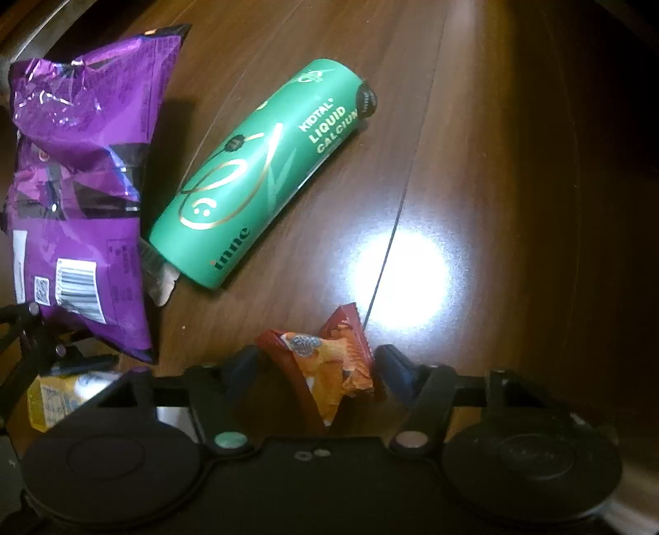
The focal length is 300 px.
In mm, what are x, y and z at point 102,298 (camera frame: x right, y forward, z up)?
(-106, 120, -9)

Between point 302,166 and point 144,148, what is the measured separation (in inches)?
3.19

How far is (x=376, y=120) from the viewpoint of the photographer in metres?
0.19

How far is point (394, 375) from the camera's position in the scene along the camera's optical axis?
4.38 inches

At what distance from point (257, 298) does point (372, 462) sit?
132mm

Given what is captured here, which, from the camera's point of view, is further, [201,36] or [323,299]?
[201,36]

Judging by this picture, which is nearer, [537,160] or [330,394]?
[330,394]

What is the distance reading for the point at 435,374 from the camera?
0.295 ft

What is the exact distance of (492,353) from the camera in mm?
163

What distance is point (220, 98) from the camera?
195mm

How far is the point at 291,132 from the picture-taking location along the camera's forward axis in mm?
141

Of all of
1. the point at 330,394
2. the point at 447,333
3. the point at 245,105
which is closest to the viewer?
the point at 330,394

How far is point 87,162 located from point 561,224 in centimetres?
29.6

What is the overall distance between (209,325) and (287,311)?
4.8cm

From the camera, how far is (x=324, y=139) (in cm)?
15.2

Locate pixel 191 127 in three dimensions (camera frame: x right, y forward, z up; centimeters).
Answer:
(-9.7, 19.1, 11.3)

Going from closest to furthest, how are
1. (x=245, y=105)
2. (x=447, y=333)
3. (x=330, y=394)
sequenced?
(x=330, y=394), (x=447, y=333), (x=245, y=105)

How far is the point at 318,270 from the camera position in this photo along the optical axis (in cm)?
17.3

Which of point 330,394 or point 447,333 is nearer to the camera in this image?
point 330,394

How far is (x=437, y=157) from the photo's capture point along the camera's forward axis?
0.18 m

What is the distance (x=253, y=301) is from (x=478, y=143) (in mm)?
187

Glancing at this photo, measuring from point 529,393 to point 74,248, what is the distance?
0.616 ft

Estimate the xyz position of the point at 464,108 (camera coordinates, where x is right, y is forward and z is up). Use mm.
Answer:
(107, 188, 130)
